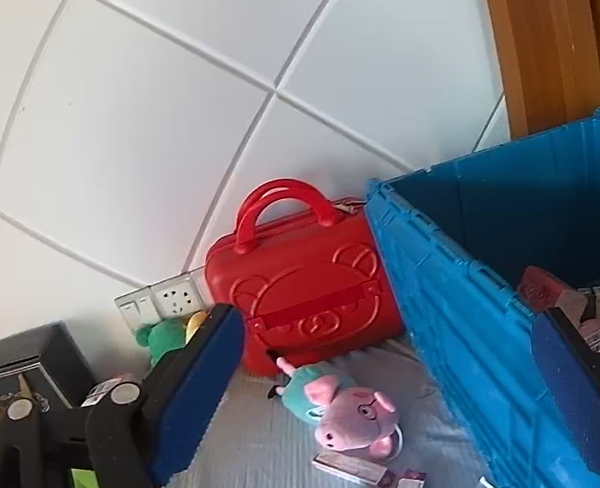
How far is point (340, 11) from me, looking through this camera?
about 24.8 inches
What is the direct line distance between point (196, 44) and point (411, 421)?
about 25.8 inches
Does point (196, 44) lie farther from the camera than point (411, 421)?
yes
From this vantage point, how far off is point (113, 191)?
about 26.1 inches
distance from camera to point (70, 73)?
about 22.7 inches
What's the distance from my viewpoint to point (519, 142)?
about 19.3 inches
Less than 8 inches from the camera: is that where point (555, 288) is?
no
